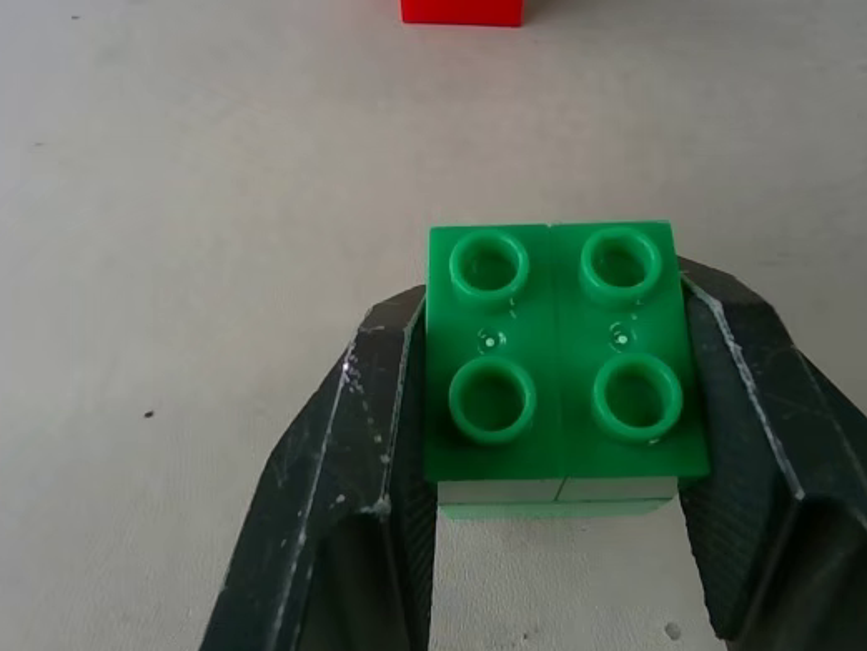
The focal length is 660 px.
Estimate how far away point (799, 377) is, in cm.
6.7
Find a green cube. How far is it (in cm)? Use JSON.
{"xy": [563, 402], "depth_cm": 7.9}
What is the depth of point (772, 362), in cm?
6.9
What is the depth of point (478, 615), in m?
0.09
